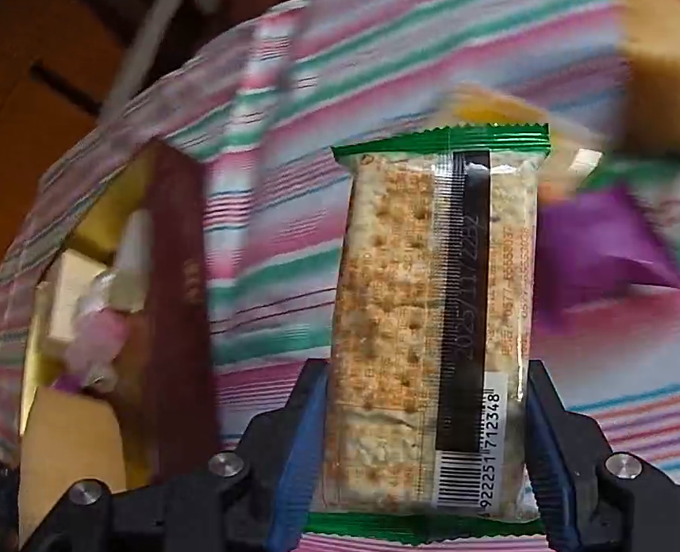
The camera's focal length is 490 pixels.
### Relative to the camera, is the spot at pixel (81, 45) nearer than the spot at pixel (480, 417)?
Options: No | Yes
No

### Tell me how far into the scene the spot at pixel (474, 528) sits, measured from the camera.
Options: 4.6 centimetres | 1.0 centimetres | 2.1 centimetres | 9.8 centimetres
9.8 centimetres

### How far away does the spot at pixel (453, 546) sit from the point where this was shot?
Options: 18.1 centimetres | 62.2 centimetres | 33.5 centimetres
18.1 centimetres

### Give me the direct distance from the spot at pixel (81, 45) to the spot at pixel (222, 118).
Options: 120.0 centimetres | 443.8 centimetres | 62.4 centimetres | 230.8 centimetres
120.0 centimetres

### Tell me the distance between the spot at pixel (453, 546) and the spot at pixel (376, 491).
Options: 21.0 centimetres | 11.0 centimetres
11.0 centimetres

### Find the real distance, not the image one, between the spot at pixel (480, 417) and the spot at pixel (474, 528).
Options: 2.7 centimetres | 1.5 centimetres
2.7 centimetres

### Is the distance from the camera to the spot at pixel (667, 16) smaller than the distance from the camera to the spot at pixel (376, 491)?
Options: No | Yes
No

